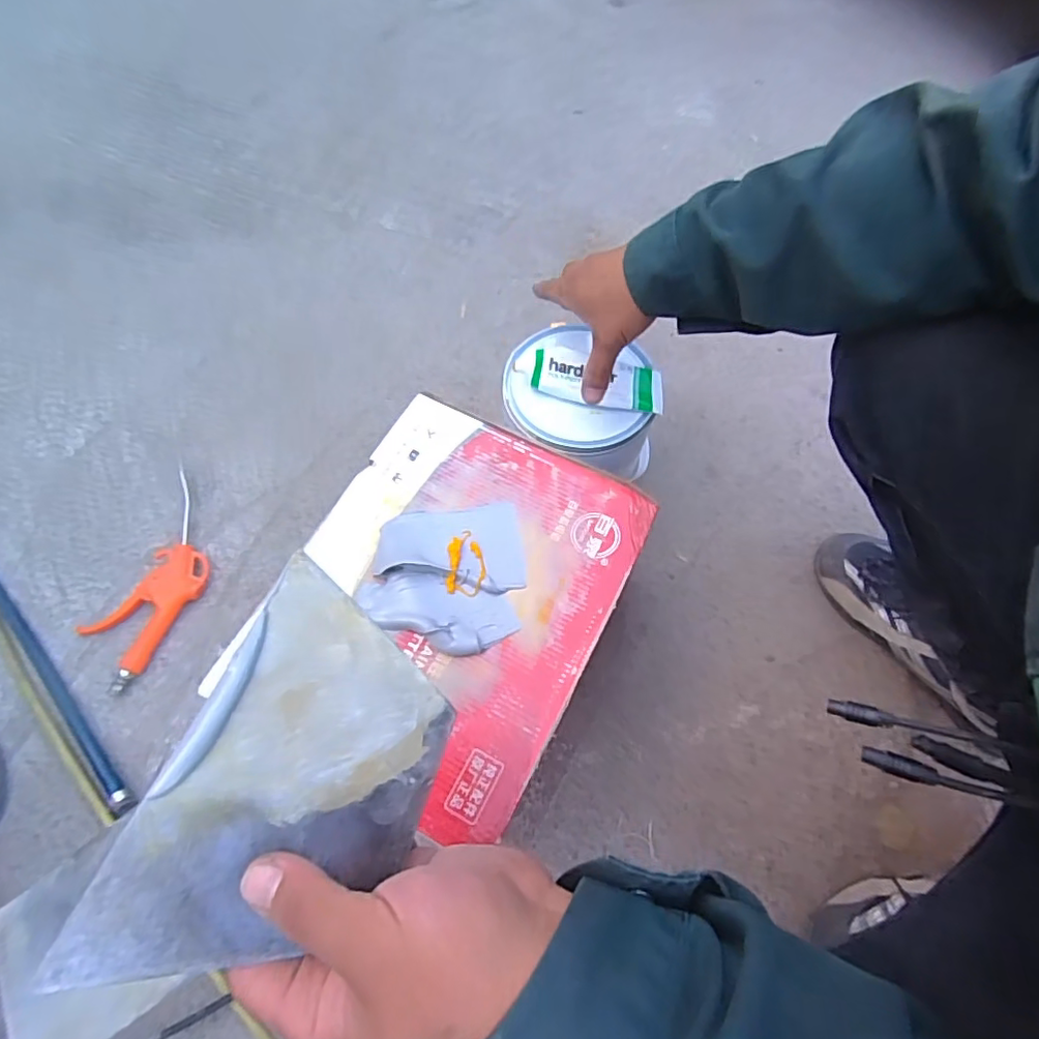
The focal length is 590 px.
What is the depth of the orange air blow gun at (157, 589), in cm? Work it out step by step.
Edges: (184, 471), (81, 635)
True span ~ 21.3 cm
Apparent span = sqrt((184 - 81)**2 + (635 - 471)**2) = 194 px
Distance = focal length * true span / apparent span = 590 * 21.3 / 194 = 64.8 cm
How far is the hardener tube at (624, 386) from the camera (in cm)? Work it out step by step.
Edges: (513, 363), (663, 399)
True span ~ 14.9 cm
Apparent span = sqrt((663 - 513)**2 + (399 - 363)**2) = 154 px
Distance = focal length * true span / apparent span = 590 * 14.9 / 154 = 57.1 cm
